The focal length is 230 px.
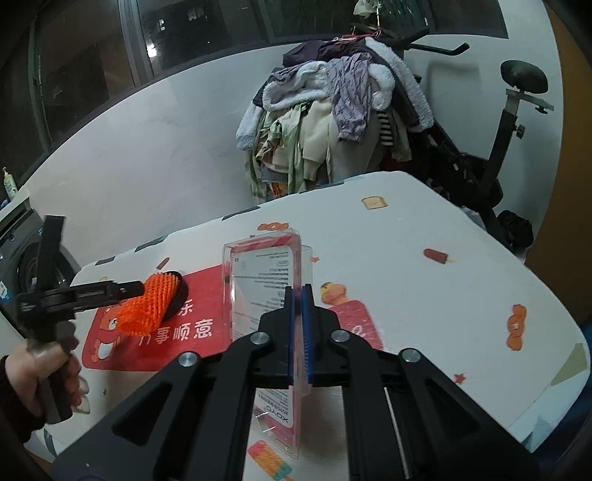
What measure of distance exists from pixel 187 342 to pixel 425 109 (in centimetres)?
89.4

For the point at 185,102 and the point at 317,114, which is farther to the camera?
the point at 185,102

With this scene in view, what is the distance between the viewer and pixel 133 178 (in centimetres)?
88.4

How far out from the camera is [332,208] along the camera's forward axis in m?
0.41

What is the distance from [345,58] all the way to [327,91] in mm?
139

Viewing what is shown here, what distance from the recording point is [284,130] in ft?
2.15

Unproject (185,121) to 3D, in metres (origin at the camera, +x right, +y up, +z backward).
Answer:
(-0.515, 0.541, -0.876)

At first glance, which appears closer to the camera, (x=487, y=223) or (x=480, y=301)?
(x=480, y=301)

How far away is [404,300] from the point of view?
8.92 inches

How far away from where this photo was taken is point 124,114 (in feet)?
2.35

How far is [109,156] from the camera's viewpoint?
76.9 centimetres

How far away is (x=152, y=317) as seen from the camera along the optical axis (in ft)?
0.73

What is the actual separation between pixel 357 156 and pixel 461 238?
449mm

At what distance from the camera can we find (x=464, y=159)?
1.918 feet

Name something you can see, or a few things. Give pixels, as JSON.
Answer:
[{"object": "washing machine", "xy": [22, 259]}, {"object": "exercise bike", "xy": [503, 137]}]

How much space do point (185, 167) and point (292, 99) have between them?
634 millimetres

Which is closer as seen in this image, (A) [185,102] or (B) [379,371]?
(B) [379,371]

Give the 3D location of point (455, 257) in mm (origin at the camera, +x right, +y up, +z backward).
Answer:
(212, -27, -249)
